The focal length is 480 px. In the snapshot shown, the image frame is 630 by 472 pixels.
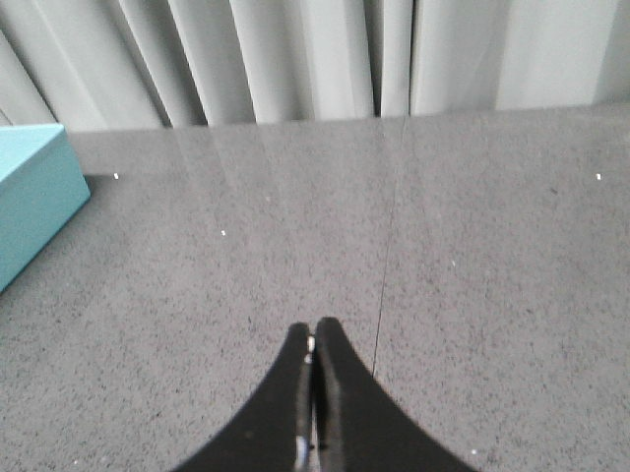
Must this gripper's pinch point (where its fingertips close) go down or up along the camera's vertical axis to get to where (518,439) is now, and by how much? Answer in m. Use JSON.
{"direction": "down", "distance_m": 0.111}

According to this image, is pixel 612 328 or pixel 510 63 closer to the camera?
pixel 612 328

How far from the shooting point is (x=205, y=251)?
0.535 metres

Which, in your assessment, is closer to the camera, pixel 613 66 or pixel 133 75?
pixel 613 66

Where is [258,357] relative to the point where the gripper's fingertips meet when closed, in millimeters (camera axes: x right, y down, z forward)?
(-49, 81, 296)

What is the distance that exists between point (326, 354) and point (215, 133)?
0.698m

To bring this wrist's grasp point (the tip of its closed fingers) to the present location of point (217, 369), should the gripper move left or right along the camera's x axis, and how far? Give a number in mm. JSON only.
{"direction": "left", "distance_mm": 83}

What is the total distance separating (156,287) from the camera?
1.648 feet

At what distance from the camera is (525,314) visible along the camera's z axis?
15.86 inches

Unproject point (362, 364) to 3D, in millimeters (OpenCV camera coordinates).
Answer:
(9, 26, 91)

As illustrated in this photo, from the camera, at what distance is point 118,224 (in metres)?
0.602

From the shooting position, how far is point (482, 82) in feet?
2.199

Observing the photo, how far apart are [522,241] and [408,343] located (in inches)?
6.43

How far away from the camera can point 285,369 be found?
0.292ft

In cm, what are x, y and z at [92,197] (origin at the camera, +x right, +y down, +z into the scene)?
(-29.9, -3.7, 66.4)

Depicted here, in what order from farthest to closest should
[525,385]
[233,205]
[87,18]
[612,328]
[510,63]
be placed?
1. [87,18]
2. [510,63]
3. [233,205]
4. [612,328]
5. [525,385]

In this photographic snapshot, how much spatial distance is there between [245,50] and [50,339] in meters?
0.454

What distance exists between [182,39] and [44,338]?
455 mm

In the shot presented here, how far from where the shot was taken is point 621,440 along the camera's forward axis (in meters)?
0.315

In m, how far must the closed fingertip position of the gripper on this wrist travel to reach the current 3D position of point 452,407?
0.273

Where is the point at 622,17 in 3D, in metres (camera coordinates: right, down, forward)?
(0.362, -0.242, 0.568)

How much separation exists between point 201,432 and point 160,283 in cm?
18.2

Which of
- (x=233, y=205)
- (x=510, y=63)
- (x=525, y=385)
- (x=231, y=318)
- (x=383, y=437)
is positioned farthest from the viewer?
(x=510, y=63)

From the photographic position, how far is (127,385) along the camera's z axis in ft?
1.351

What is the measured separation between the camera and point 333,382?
0.085 m

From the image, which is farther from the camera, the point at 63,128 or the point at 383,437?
the point at 63,128

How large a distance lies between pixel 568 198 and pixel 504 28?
254 mm
